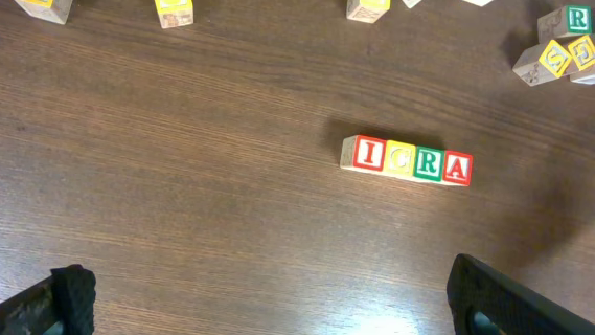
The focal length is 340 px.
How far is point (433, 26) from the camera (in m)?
0.361
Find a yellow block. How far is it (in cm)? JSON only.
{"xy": [401, 151], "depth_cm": 31.6}
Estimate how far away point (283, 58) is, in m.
0.332
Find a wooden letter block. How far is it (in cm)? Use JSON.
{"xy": [368, 5], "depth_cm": 31.7}
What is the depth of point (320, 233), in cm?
32.9
